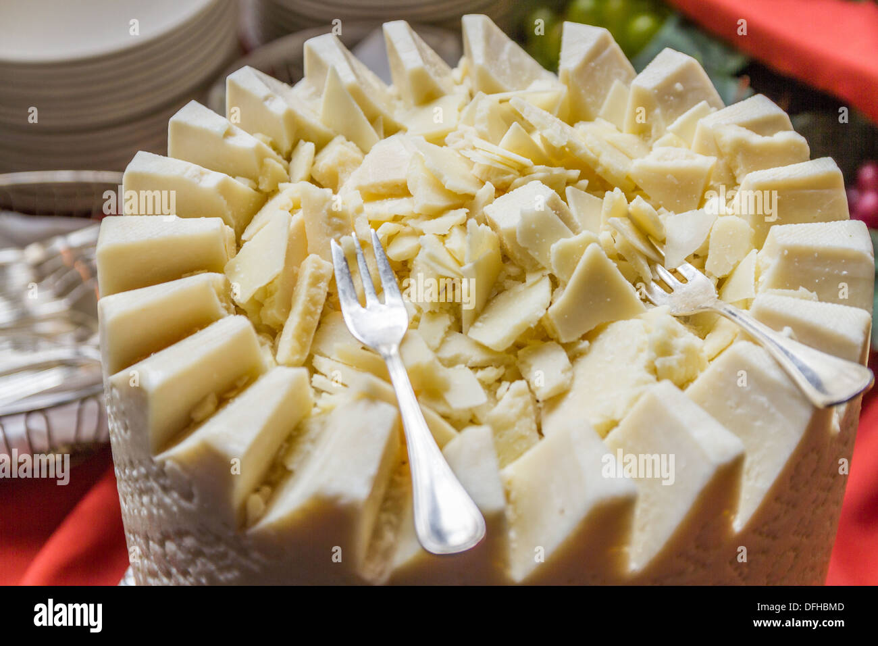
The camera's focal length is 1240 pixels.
Seen from the camera, the silver fork seen at (426,459) lies at a depth of forty-seven centimetres.
Judging from the image, the silver fork seen at (426,459) is about thirteen centimetres long.
Relative to the camera, the fork tine seen at (385,272) sits at a depth of fifty-four centimetres.
